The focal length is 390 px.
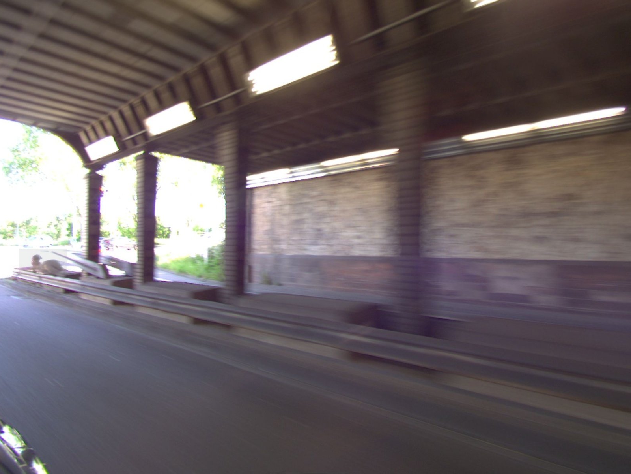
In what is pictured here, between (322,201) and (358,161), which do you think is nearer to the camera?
(358,161)

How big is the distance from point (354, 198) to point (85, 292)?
8.07 metres

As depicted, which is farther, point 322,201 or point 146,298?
point 322,201

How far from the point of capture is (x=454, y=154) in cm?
1041

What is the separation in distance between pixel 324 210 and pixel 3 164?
234ft

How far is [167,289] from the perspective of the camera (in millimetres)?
8080

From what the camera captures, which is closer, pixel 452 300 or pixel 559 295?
pixel 559 295

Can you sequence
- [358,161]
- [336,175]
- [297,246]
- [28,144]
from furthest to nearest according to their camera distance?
[28,144] → [297,246] → [336,175] → [358,161]

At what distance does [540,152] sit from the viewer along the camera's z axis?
30.3 ft

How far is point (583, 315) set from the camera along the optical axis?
850cm

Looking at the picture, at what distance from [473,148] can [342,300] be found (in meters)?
5.67

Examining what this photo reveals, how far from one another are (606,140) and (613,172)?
0.68 m

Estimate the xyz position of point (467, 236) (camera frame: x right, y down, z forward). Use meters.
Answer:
(4.00, -0.01, 10.30)

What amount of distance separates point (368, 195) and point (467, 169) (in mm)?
3145

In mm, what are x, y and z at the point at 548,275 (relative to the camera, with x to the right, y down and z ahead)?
(5295, 850, 8905)

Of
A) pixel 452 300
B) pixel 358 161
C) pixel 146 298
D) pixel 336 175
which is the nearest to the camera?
pixel 146 298

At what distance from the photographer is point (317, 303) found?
480 inches

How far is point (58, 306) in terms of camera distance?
10300mm

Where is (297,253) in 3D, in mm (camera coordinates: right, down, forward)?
(-642, 587, 14379)

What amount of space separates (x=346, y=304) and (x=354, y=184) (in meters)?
3.75

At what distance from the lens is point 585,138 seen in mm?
8499

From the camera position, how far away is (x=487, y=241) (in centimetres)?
1002

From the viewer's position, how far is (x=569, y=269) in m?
8.64
